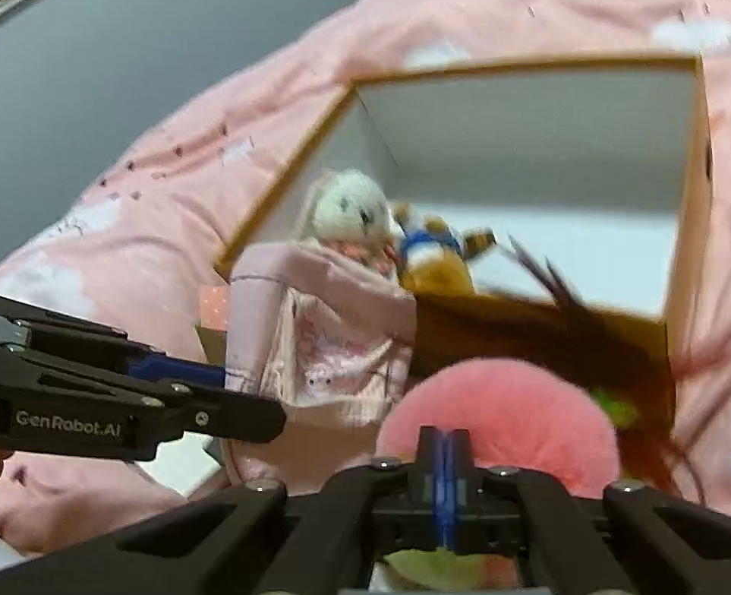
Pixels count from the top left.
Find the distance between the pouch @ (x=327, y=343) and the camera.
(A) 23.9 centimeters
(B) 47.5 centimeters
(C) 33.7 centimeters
A
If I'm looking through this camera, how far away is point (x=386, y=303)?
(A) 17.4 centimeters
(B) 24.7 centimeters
B
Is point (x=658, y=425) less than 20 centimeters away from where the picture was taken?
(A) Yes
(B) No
B
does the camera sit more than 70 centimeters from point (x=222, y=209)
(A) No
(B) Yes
A
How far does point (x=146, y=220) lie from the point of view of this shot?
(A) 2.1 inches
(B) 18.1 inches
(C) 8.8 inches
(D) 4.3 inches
B
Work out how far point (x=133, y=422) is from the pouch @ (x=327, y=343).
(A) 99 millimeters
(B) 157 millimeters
A
